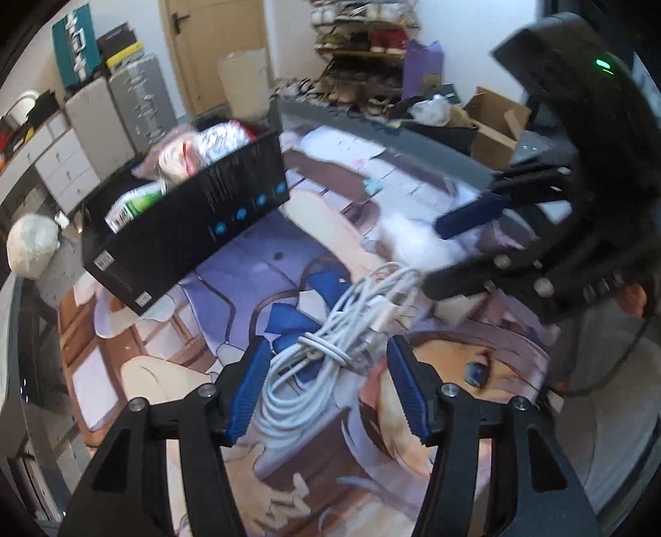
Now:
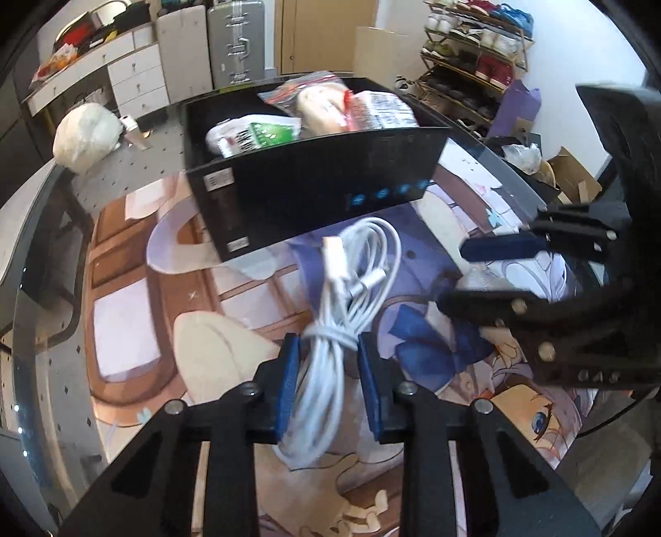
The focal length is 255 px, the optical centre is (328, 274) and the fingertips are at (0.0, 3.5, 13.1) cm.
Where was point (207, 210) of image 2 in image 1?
[109, 284]
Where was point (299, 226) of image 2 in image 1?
[180, 268]
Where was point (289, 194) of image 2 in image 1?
[157, 249]
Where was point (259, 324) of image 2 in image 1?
[170, 354]
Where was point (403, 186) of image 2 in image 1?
[259, 199]
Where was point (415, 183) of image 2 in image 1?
[270, 190]
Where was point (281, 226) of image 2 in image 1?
[167, 274]
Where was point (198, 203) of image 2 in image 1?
[100, 282]
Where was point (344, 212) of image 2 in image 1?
[214, 243]
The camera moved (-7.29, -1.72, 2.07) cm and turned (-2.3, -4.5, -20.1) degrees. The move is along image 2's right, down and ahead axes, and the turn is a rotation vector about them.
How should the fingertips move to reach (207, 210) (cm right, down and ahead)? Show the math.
Match in image 1: (109, 284)
Lens distortion: too large to triangulate
Estimated depth ≈ 11.8 cm
Right of the camera ≈ -6.3 cm
Down from the camera ≈ -3.3 cm
From the fingertips = (right, down, depth) - fingertips = (-6.3, -3.3, 11.8) - (0.0, 3.5, 13.1) = (-6.3, -6.8, -1.3) cm
Between the fingers? no
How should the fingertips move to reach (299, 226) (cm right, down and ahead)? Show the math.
Match in image 1: (180, 268)
Lens distortion: too large to triangulate
Estimated depth ≈ 16.5 cm
Right of the camera = (x - centre x) · depth / focal length = (299 - 328) · 16.5 / 255 = -1.9 cm
Down from the camera = (y - centre y) · depth / focal length = (226 - 274) · 16.5 / 255 = -3.1 cm
From the fingertips = (right, down, depth) - fingertips = (-1.9, -3.1, 16.5) - (0.0, 3.5, 13.1) = (-1.9, -6.6, 3.4) cm
Between the fingers? no
